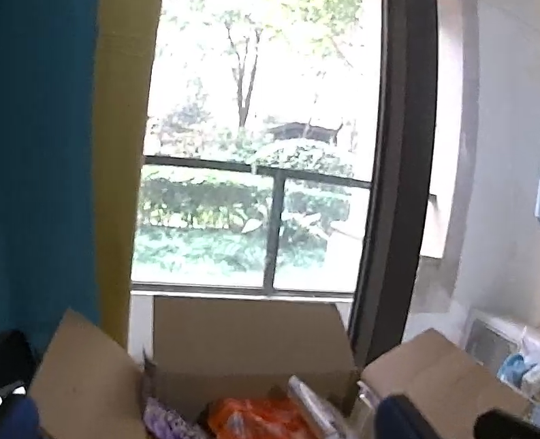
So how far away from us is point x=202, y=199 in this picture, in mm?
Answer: 1936
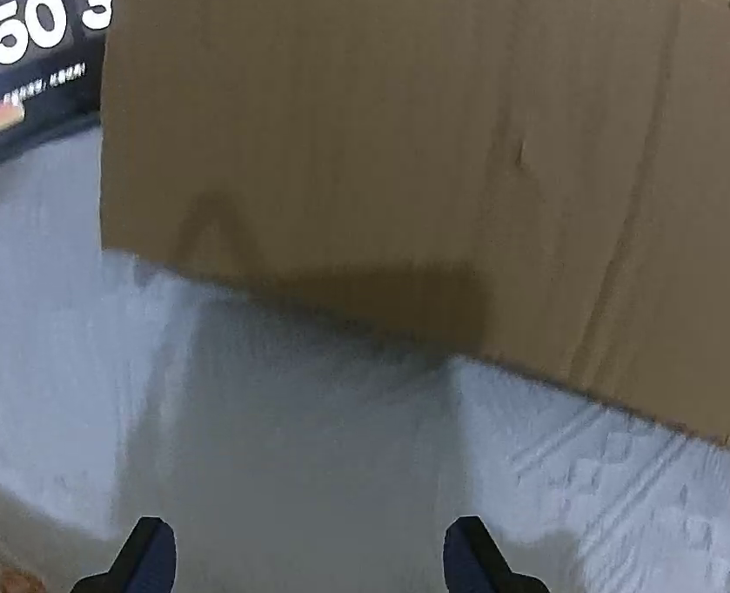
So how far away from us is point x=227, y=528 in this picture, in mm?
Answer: 129
